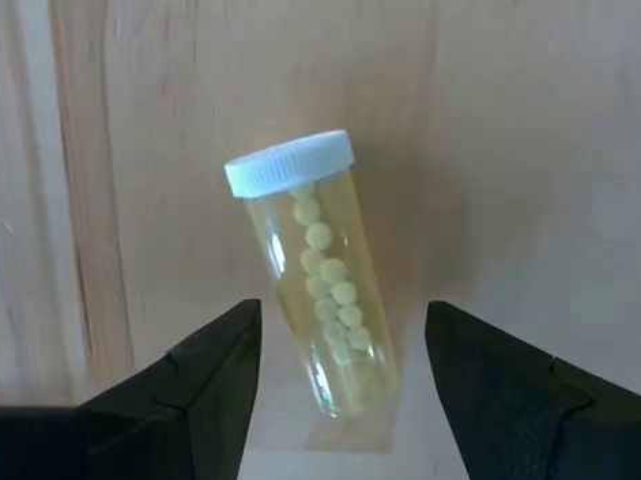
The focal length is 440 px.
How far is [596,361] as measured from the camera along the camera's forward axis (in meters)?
0.127

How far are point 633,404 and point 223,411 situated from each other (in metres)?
0.060

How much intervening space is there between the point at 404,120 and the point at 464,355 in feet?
0.189

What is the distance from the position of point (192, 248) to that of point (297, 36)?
5.9 centimetres

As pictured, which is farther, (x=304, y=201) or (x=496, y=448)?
(x=304, y=201)

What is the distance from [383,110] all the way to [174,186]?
56 mm

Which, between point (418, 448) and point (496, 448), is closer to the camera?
point (496, 448)

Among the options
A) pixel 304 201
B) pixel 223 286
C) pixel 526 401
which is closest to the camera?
pixel 526 401

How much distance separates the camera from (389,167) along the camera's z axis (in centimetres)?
11.2

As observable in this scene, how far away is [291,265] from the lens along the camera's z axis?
0.102m

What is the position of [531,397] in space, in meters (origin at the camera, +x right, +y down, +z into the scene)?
(0.032, 0.024, 0.066)

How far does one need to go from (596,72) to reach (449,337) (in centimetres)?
7.4

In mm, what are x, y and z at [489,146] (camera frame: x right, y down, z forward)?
(42, -23, 111)

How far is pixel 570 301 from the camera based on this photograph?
0.401ft

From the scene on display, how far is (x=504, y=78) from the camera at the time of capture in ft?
0.351

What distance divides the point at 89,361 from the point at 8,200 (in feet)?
0.162

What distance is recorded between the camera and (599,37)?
10.5 centimetres

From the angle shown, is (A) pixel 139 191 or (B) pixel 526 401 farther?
(A) pixel 139 191

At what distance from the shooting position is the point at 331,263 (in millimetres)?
102

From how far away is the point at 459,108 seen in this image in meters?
0.109

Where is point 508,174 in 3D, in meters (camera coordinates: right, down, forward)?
(0.048, -0.017, 0.113)

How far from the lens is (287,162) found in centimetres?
9.1

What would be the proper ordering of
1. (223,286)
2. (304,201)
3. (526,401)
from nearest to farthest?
(526,401) < (304,201) < (223,286)
